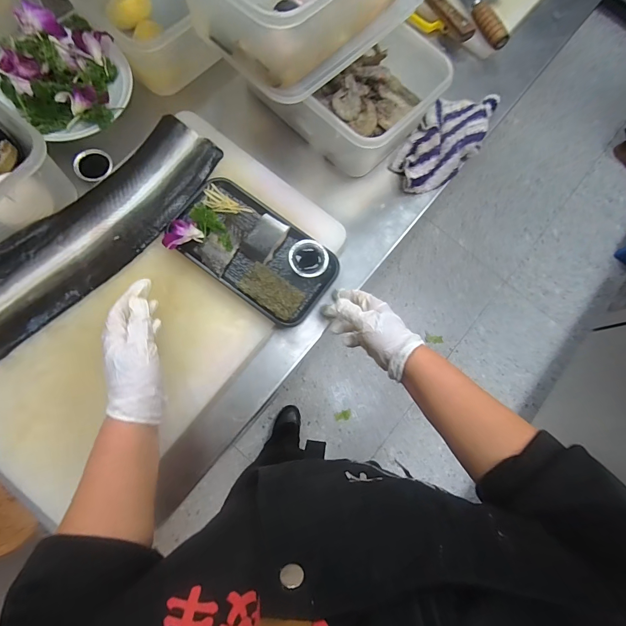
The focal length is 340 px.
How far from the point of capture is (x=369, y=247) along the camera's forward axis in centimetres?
55.1

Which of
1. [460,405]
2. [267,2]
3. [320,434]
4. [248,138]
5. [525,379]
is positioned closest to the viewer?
[460,405]

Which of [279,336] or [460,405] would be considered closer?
[460,405]

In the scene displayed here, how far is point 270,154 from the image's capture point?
608mm

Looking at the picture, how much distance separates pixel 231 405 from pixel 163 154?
391 mm

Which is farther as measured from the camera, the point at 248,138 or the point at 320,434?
the point at 320,434

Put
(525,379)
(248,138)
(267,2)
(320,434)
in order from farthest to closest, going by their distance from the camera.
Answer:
(525,379)
(320,434)
(248,138)
(267,2)

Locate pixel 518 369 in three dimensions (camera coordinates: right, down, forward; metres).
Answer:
(0.832, 0.229, 1.382)

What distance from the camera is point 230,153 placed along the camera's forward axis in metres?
0.54

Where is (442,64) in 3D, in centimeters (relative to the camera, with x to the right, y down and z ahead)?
(19.9, -38.2, 52.4)

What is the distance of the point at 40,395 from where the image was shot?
0.46 meters

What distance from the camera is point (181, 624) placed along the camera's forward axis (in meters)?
0.17

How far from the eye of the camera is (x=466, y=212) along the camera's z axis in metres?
1.55

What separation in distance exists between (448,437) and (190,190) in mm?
484

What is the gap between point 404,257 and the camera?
144.4 centimetres

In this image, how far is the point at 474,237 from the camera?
1.53 metres

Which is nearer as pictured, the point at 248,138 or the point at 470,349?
the point at 248,138

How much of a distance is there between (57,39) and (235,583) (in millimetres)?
716

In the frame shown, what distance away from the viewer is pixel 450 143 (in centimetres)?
57.2

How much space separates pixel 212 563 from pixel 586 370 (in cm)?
144.0

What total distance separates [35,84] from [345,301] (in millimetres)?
509

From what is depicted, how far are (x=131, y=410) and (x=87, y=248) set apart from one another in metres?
0.27

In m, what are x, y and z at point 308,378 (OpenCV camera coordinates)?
(-0.016, 0.248, 1.293)
